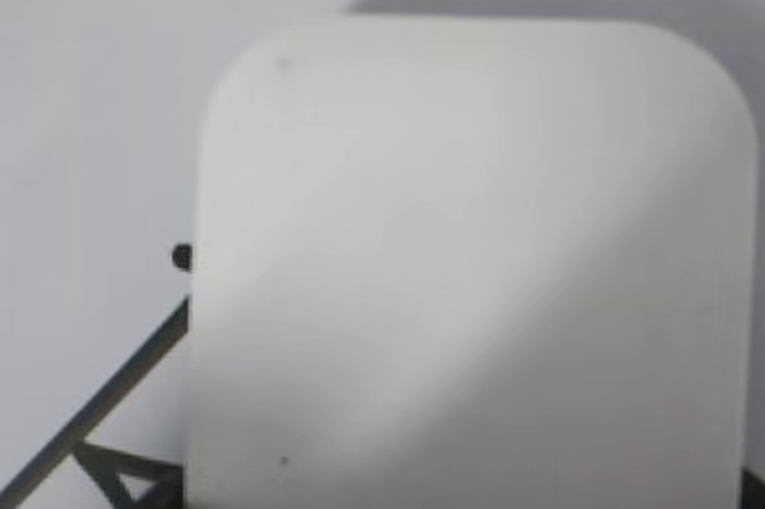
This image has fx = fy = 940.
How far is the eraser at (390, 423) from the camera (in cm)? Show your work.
Real size ≈ 5.9 cm
Edge pixels: (189, 418), (742, 432)
Size in pixels = sqrt((742 - 189)^2 + (432 - 418)^2) = 553 px
Distance = focal length * real size / size in pixels = 940 * 5.9 / 553 = 10.0 cm
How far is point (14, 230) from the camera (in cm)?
15.4
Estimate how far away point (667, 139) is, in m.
0.100
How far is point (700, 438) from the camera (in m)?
0.100
